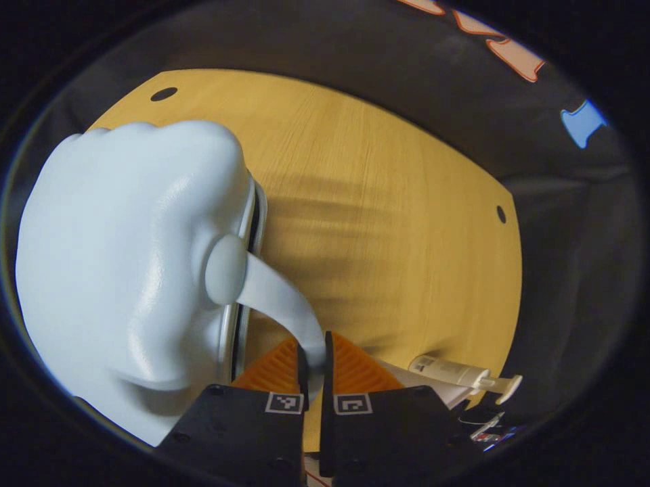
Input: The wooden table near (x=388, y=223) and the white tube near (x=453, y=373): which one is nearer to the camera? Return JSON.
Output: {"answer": "white tube"}
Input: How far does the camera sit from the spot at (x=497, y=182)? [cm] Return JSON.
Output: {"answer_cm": 48.3}
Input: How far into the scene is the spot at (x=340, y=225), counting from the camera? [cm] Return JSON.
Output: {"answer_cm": 26.4}
